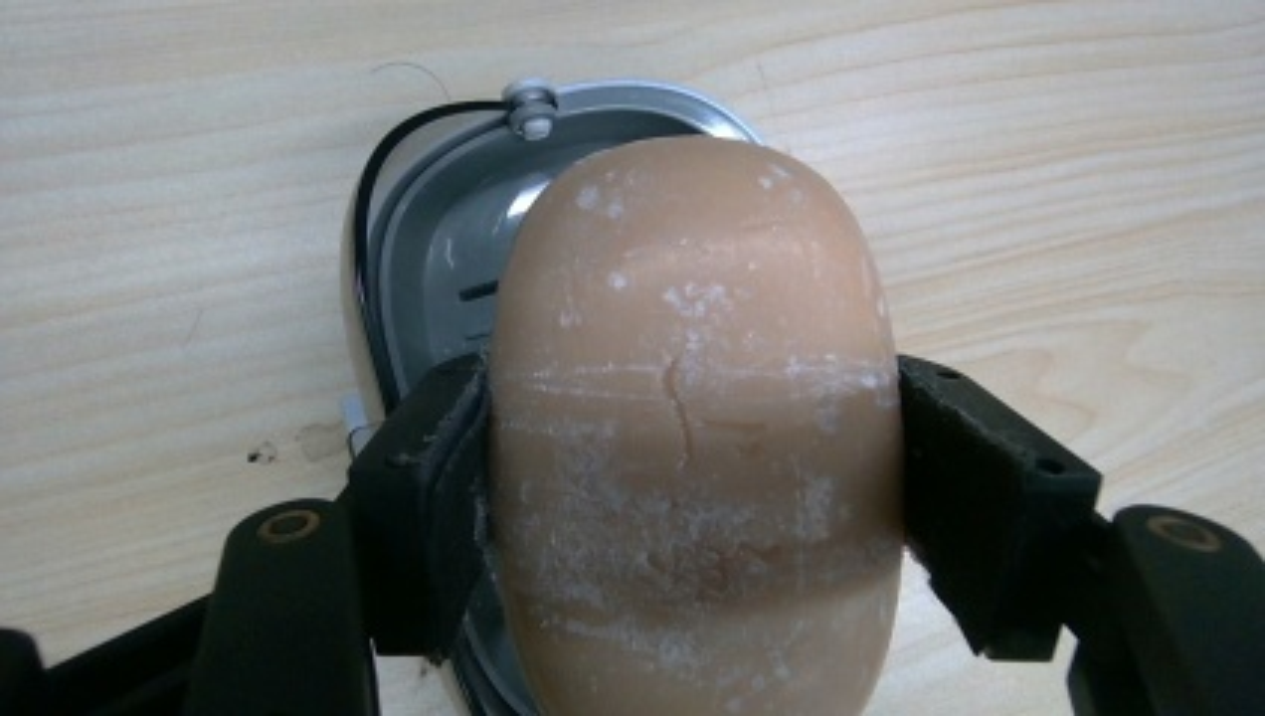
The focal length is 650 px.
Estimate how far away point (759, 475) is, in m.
0.079
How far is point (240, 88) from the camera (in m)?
0.154
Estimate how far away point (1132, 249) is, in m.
0.207
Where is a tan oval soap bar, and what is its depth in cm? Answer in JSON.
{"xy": [696, 398], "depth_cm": 7.9}
